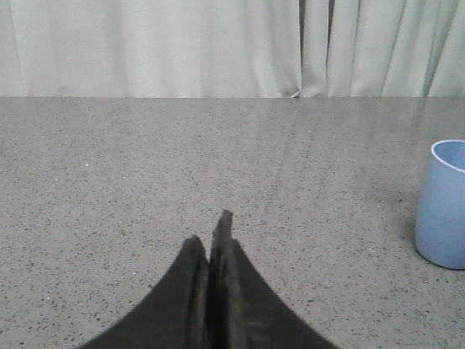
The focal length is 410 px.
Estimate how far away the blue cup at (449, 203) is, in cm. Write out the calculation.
True size ≈ 12.0 cm
Endpoints: (449, 140), (449, 267)
Size in the image = 267 - 140 = 127 px
Distance = focal length * true size / size in the image = 410 * 12.0 / 127 = 38.7 cm
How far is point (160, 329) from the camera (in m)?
0.071
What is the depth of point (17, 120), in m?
0.672
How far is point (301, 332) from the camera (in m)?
0.073
